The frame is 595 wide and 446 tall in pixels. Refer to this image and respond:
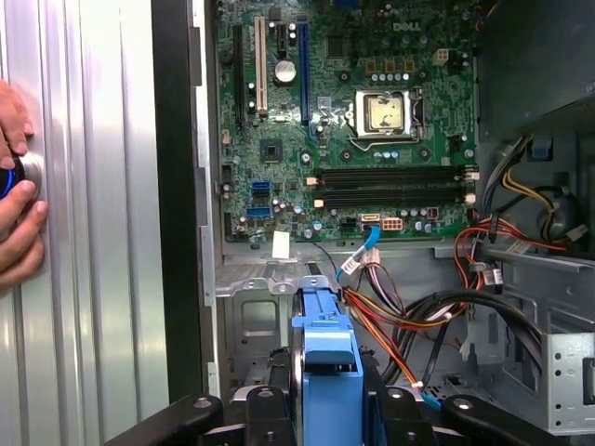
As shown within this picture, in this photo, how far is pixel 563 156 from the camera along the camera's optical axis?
0.368m

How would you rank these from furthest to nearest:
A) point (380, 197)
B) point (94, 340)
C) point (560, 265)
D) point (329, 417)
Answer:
1. point (94, 340)
2. point (380, 197)
3. point (560, 265)
4. point (329, 417)

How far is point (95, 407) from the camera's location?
37.7 centimetres

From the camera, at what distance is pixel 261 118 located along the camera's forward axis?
35.5cm

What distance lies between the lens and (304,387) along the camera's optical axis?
125 mm

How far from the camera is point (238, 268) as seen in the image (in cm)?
31.8

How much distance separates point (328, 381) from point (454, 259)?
289 millimetres

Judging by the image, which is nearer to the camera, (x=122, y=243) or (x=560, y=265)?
(x=560, y=265)

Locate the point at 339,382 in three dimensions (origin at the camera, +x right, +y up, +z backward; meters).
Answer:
(0.015, -0.053, -0.125)

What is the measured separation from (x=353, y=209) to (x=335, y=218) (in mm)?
20

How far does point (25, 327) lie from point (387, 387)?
1.326 ft

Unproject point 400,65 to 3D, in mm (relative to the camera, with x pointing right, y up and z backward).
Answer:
(100, 157, -355)

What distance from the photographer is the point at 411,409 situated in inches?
3.96

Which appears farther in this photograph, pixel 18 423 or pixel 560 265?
pixel 18 423

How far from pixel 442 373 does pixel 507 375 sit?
7.4 cm

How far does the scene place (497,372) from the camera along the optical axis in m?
0.333

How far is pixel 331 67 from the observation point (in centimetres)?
35.5

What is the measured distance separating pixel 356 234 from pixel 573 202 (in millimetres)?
222

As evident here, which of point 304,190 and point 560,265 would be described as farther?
point 304,190

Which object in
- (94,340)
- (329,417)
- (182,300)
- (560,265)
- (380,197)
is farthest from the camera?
(94,340)

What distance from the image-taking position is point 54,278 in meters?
0.373

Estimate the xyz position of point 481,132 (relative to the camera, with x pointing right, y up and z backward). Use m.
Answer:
(0.182, 0.094, -0.361)
